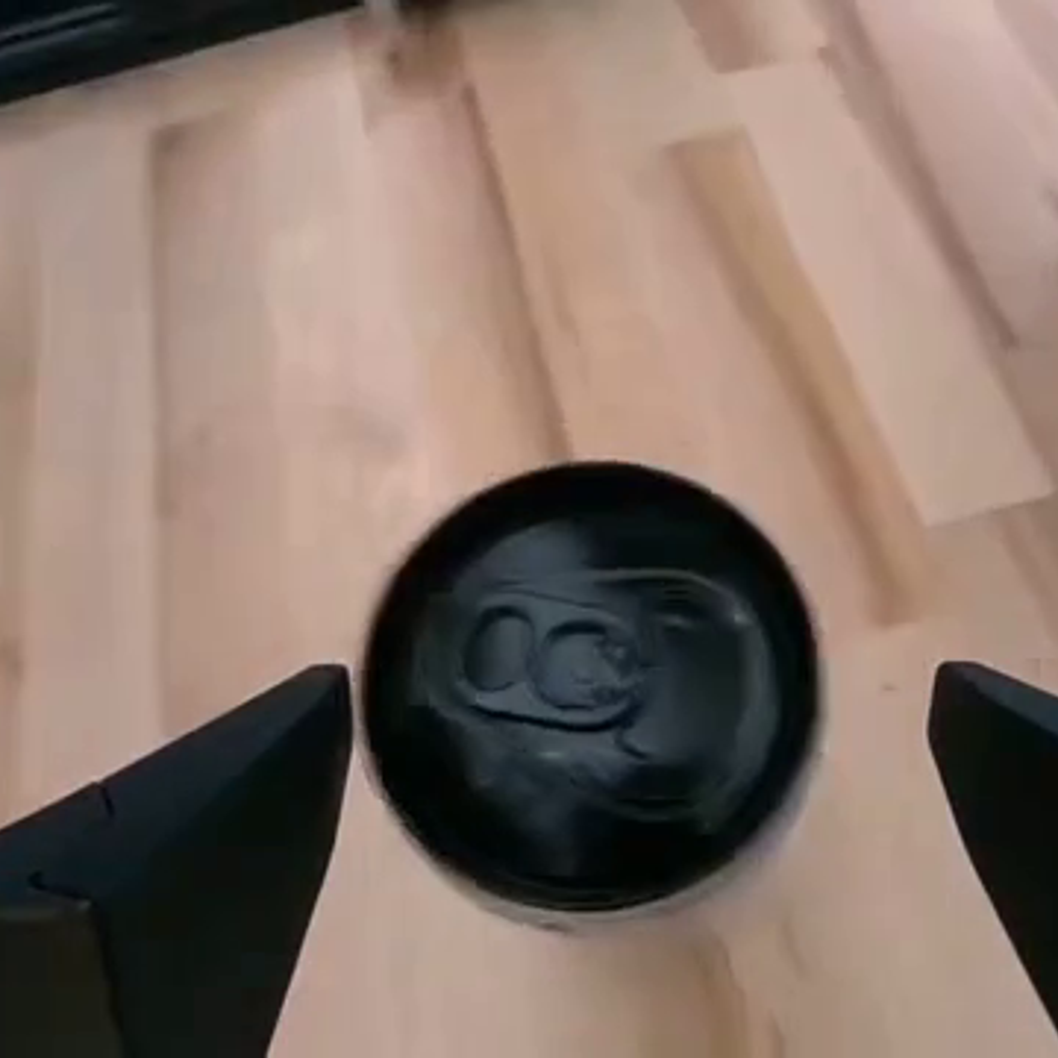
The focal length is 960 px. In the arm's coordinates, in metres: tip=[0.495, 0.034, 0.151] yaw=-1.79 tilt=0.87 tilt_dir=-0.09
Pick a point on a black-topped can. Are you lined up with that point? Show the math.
Black-topped can: at (592, 650)
Where the gripper would land, going straight down: (656, 715)
Offset right in the image ≈ -0.008 m
Offset up in the image ≈ 0.007 m
Image right, in the arm's axes = (cos(yaw), sin(yaw)) = (cos(-1.79), sin(-1.79)) = (-0.217, -0.976)
Image up, in the arm's axes = (-sin(yaw), cos(yaw)) = (0.976, -0.217)
Move = offset right × image right + offset up × image up = -0.008 × (-0.217, -0.976) + 0.007 × (0.976, -0.217) = (0.009, 0.006) m
Target = tip + move = (0.495, 0.034) + (0.009, 0.006) = (0.504, 0.040) m
Length of the move = √(0.009² + 0.006²) = 0.011 m
Lined up (within 0.02 m)? 0.011 < 0.02, so yes
